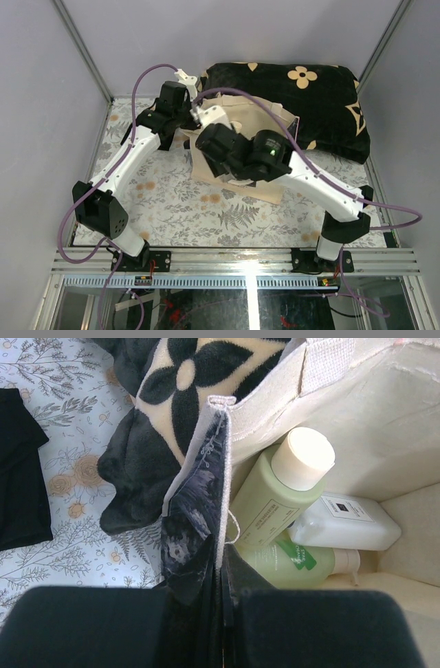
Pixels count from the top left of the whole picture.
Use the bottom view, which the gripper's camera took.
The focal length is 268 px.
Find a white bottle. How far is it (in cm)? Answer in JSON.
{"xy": [351, 524], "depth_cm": 34.4}
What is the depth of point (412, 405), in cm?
22.5
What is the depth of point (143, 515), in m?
0.279
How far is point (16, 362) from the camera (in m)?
0.349
